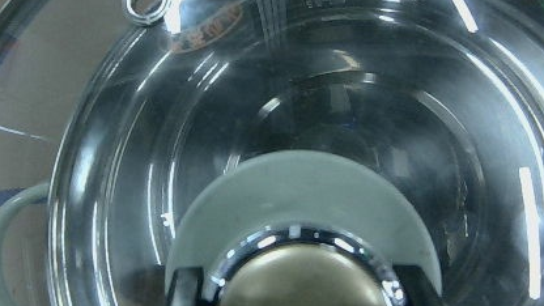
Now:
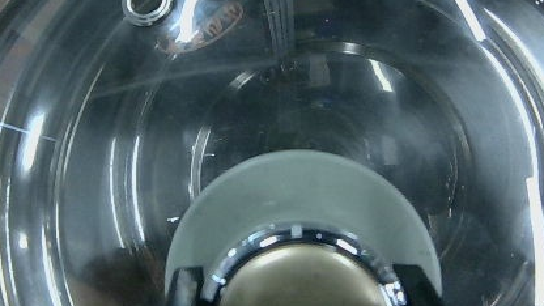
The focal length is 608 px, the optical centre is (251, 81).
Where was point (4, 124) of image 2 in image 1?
[60, 152]
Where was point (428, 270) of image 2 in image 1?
moved
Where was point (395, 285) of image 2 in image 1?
moved
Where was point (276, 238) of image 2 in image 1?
moved
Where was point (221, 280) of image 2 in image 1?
moved
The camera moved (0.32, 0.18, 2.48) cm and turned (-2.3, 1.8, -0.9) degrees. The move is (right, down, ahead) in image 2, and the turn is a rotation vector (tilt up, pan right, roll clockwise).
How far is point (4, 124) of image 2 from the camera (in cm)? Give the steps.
Same point in image 1: (60, 152)
Lens distortion: small
Without the rotation = (60, 152) rotated by (2.3, -1.8, 0.9) degrees = (39, 125)
Disparity in x = 39 - 4 = 35 px
Pixels from centre = 39 - 251 = -212 px
Depth = (focal length * move right - pixels from centre * move ahead) / disparity = (608 * 0.32 - (-212) * 2.48) / 35 = (194.56 - (-525.76)) / 35 = 720.32 / 35 = 20.6 cm
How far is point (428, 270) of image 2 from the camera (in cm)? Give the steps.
Same point in image 1: it moved, so can't triangulate
Depth by eye: about 15.7 cm
